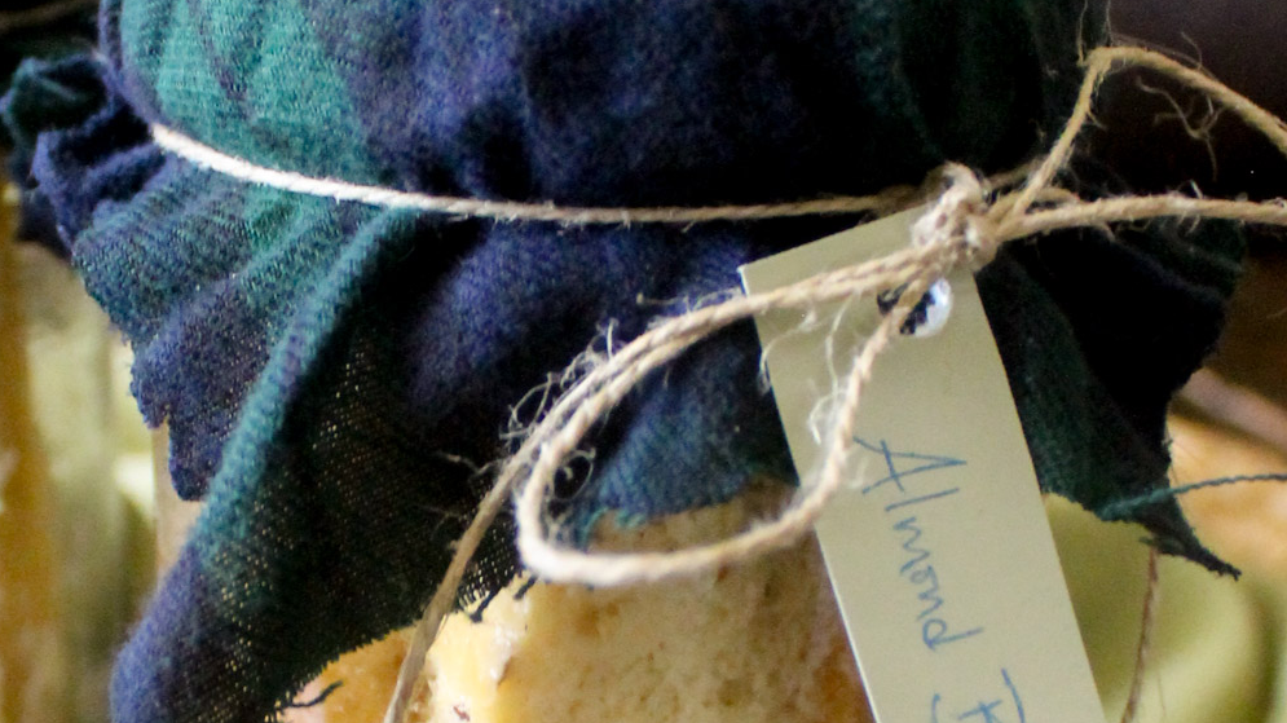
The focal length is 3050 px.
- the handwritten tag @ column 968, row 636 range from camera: 29.6 centimetres
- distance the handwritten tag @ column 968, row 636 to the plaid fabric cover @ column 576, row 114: 6.4 centimetres
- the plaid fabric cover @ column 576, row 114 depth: 27.3 centimetres
